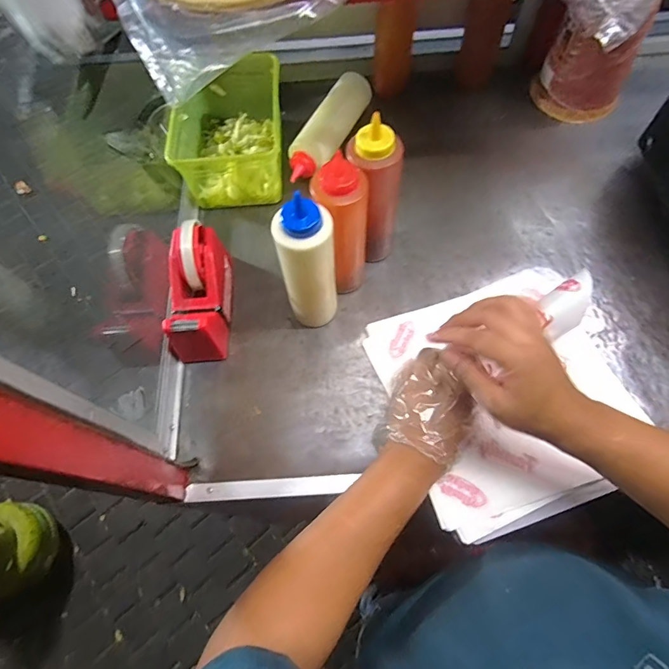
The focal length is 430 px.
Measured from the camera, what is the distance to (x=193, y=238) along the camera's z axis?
515 millimetres

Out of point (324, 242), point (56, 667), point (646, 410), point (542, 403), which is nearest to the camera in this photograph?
point (542, 403)

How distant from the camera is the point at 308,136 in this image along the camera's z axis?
0.629 m

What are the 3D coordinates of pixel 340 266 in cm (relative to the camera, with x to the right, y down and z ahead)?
(0.7, -8.2, 51.5)

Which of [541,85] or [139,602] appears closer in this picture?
[541,85]

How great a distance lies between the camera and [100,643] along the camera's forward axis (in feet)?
4.399

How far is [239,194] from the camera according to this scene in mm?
639

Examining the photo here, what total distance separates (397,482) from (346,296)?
0.259m

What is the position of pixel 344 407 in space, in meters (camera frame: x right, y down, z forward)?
(0.012, 0.089, 0.523)

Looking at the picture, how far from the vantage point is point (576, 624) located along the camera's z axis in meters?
0.285

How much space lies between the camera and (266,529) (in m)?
1.455

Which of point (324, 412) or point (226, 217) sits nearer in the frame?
point (324, 412)

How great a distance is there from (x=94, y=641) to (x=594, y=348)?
1.635 m

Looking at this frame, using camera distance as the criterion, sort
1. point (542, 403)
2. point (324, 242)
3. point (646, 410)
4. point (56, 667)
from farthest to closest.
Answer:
point (56, 667) > point (646, 410) > point (324, 242) > point (542, 403)

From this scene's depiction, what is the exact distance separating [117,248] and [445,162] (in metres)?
0.480

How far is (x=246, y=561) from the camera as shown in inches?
55.76

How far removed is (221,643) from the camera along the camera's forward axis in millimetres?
338

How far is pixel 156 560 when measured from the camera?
4.519 feet

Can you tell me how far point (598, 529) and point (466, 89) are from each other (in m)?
0.838

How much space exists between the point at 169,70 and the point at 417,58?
474mm

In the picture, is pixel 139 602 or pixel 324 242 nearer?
pixel 324 242

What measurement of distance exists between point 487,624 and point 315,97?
79.1 centimetres

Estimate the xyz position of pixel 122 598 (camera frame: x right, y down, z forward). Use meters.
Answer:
(-0.693, 0.863, 1.404)
